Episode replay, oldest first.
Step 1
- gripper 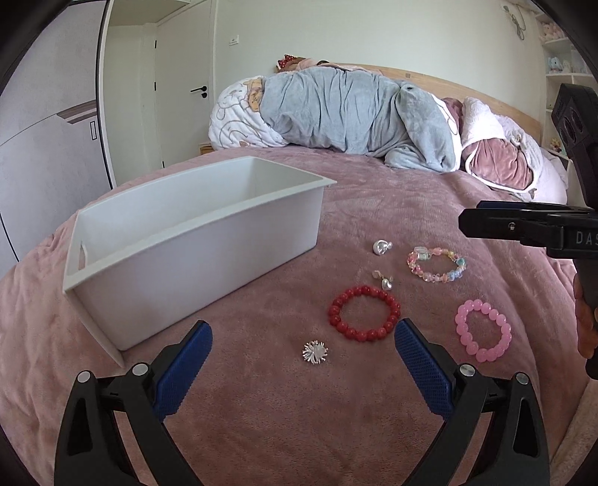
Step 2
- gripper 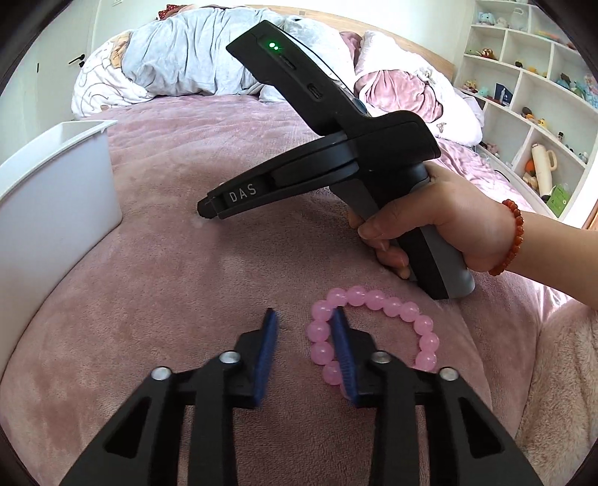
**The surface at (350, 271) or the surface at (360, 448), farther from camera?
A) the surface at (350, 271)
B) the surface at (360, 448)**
A)

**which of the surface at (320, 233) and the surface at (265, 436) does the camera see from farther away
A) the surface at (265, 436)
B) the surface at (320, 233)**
B)

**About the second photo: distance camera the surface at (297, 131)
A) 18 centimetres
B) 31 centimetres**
B)

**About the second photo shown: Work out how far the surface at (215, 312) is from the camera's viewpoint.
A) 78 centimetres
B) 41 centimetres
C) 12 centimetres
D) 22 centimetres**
C)

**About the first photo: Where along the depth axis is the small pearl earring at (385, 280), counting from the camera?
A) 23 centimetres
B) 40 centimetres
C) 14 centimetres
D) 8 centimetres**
A)

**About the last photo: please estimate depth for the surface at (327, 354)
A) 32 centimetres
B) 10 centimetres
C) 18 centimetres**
B)

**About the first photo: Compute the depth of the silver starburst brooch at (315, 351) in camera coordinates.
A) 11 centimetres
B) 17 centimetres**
B)

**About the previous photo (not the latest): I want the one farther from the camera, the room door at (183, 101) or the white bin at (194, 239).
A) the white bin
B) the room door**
B)

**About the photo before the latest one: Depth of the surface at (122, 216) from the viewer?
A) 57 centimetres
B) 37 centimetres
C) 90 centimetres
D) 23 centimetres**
D)

